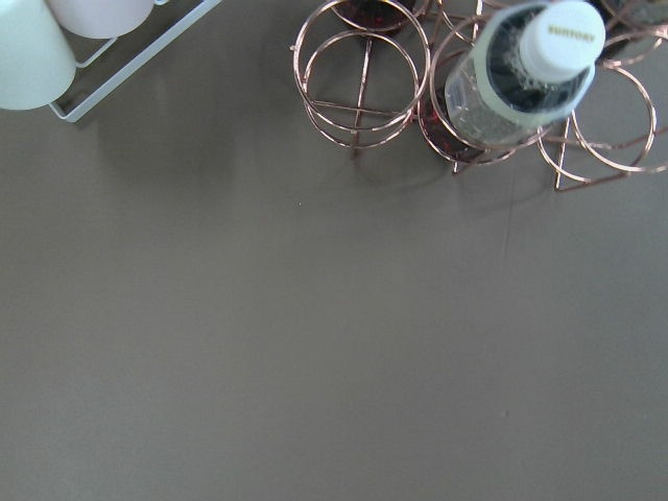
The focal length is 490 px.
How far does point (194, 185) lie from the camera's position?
416 mm

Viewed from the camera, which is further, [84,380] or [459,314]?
[84,380]

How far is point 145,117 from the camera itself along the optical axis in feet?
1.364

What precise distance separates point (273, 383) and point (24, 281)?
241 mm

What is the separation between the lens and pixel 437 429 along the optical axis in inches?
16.32

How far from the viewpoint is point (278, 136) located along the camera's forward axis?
40.9 centimetres

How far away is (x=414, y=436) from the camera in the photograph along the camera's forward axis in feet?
1.365

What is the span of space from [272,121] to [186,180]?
9.0 centimetres

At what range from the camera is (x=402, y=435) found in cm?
41.7

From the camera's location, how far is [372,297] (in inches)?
16.20

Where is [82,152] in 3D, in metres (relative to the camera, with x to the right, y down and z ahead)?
(-0.219, -0.087, 0.422)

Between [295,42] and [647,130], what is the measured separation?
0.961ft

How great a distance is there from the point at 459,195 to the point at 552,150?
82 millimetres

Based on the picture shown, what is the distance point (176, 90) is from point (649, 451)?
19.72 inches

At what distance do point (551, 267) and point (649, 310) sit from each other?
0.284 ft

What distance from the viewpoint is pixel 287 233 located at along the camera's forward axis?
41.3 cm

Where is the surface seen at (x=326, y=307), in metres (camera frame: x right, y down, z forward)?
(-0.007, 0.046, 0.415)

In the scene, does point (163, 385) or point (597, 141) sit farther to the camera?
point (163, 385)

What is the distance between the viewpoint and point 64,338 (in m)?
0.433

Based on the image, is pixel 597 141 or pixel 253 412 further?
pixel 253 412

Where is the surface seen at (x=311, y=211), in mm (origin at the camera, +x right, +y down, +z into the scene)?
(-19, -36, 411)
